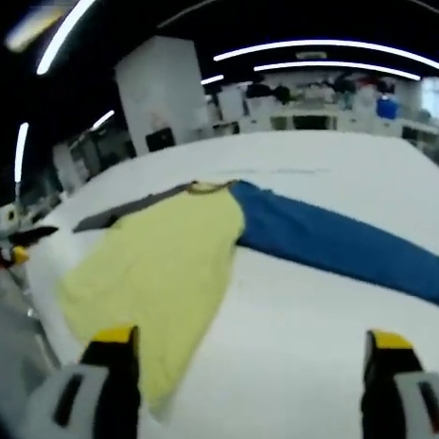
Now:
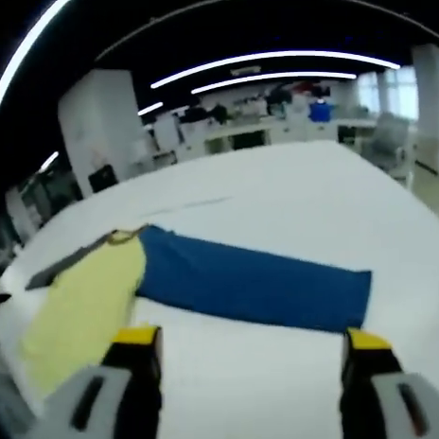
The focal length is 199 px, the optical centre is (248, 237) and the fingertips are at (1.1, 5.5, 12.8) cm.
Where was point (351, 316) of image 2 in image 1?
out of view
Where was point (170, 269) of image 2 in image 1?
[275, 223]
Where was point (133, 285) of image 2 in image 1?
[236, 233]
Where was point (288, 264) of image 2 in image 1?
[386, 237]
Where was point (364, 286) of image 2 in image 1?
out of view
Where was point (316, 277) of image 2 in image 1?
[408, 253]
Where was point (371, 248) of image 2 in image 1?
out of view
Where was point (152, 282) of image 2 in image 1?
[255, 233]
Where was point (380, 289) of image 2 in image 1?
out of view
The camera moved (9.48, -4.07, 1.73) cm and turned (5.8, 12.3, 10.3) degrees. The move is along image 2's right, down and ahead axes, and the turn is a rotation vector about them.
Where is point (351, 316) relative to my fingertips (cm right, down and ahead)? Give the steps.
Same point in image 1: out of view, so can't triangulate
Depth by eye ≈ 17.4 cm
Right of the camera ≈ 10.7 cm
Down from the camera ≈ 8.2 cm
Offset = (right, down, depth) − fingertips = (10.7, 8.2, 17.4) − (1.1, 5.5, 12.8) = (9.6, 2.7, 4.6) cm
If I closed now, would that point be between the fingertips? no
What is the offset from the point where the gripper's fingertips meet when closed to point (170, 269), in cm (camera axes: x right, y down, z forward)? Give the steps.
Same point in image 1: (275, 223)
Lens distortion: too large to triangulate
Depth by eye ≈ 28.9 cm
Right of the camera ≈ -12.1 cm
Down from the camera ≈ 4.9 cm
Offset = (right, down, depth) − fingertips = (-12.1, 4.9, 28.9) − (1.1, 5.5, 12.8) = (-13.2, -0.6, 16.1) cm
If I closed now, would that point be between the fingertips? no
